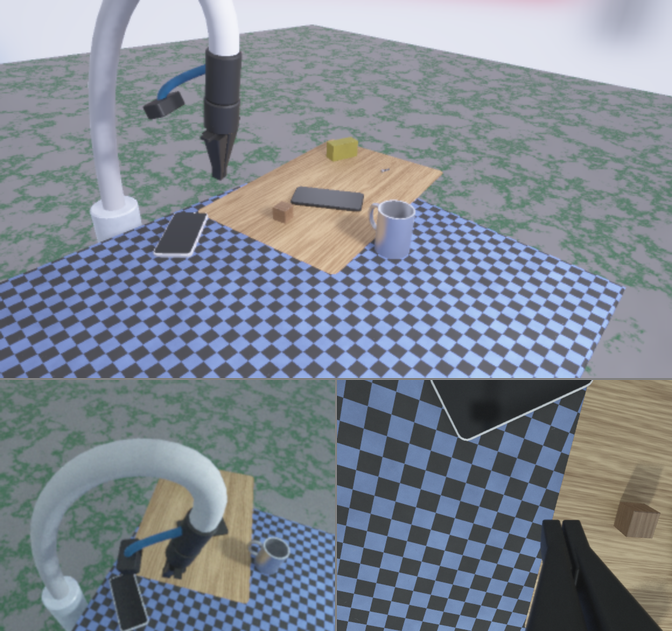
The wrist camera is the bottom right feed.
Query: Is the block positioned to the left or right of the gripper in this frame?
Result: Right
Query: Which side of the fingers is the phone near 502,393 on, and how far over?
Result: Left 36 millimeters
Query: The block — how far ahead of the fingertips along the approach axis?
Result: 117 millimeters
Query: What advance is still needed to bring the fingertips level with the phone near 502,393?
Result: 150 millimeters
